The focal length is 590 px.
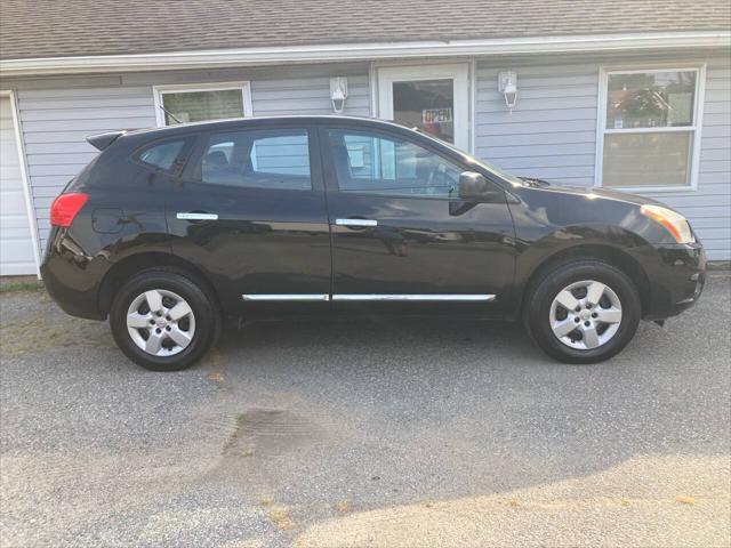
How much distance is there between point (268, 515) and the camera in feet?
8.87

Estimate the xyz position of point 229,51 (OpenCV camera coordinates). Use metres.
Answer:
(-1.51, -2.46, 6.48)

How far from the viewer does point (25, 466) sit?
3174 mm

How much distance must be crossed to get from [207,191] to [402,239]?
1.42m

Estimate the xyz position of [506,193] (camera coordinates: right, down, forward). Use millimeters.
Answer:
(986, -563, 4094)

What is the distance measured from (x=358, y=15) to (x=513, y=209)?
14.6 feet

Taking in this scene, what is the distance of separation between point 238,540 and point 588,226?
118 inches

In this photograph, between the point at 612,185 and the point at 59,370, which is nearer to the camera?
the point at 59,370

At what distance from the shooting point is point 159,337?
4.26m

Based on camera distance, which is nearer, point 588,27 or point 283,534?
point 283,534

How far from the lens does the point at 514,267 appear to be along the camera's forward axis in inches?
162

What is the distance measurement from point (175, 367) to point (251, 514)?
1.86 m

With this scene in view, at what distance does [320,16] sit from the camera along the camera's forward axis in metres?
7.37

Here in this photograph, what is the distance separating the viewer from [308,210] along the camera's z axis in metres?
4.08

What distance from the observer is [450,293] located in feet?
13.7

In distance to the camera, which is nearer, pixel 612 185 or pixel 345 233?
pixel 345 233

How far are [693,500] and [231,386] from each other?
9.31 feet

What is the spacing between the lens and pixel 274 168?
4199 mm

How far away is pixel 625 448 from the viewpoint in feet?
10.4

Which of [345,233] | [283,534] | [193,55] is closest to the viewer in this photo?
[283,534]

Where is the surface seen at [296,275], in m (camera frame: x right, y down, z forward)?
(-0.49, 0.01, 4.16)

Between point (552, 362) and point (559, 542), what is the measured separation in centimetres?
199

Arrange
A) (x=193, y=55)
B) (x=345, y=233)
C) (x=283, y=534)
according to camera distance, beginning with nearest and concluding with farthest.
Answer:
(x=283, y=534) → (x=345, y=233) → (x=193, y=55)
